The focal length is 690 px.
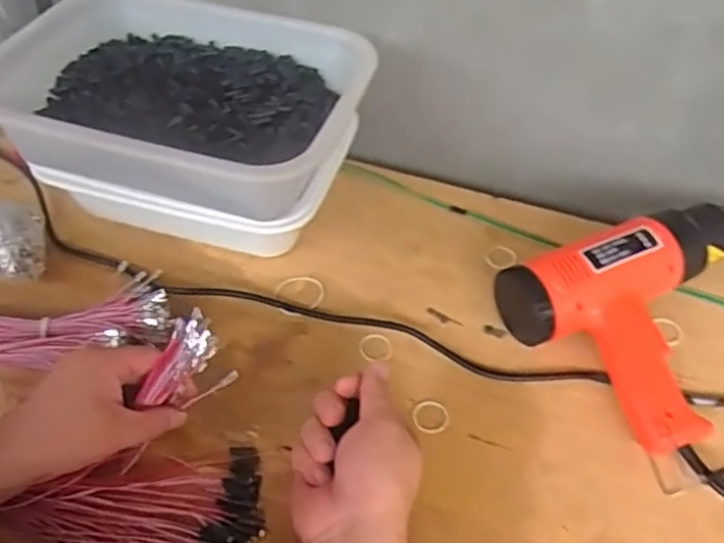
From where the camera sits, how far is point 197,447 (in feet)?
1.777

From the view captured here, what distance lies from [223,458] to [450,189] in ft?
1.244

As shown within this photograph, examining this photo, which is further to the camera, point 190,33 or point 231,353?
point 190,33

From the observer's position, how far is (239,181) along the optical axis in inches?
20.61

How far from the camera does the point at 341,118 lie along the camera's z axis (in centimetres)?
56.2

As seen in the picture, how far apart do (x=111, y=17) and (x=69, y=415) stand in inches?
16.42

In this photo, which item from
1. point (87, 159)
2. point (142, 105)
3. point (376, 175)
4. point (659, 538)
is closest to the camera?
point (659, 538)

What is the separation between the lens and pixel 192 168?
1.746 ft

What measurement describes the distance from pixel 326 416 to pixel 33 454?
0.664ft

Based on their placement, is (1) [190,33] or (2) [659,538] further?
(1) [190,33]

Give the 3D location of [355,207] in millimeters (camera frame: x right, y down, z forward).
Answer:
(-7, -66, 719)

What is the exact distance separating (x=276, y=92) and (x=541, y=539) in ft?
1.476

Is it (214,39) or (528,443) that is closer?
(528,443)

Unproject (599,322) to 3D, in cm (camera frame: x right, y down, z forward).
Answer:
(19.6, 4.2, 58.0)

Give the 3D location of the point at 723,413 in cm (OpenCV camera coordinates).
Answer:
(29.1, 11.5, 56.8)

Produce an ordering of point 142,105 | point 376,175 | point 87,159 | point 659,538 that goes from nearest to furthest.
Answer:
1. point 659,538
2. point 87,159
3. point 142,105
4. point 376,175

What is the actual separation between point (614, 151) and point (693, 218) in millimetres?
123

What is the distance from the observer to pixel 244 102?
0.653 meters

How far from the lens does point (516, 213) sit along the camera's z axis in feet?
2.348

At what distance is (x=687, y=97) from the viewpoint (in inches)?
26.10

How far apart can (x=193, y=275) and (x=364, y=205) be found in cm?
18.9

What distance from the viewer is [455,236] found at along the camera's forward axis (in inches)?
27.19

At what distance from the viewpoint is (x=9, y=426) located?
0.466 meters
